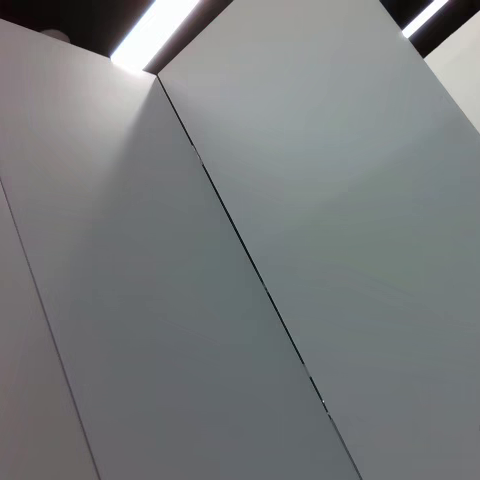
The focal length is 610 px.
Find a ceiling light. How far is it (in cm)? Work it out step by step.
Position in the image: (151, 32)
Endpoints: (140, 18), (167, 40)
Apparent span = sqrt((167 - 140)^2 + (40 - 18)^2) = 35 px
Actual span: about 17.9 cm
Depth = focal length * actual span / apparent span = 610 * 17.9 / 35 = 312.0 cm
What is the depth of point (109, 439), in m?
0.60
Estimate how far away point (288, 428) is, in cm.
80.7
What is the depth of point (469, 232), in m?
0.82
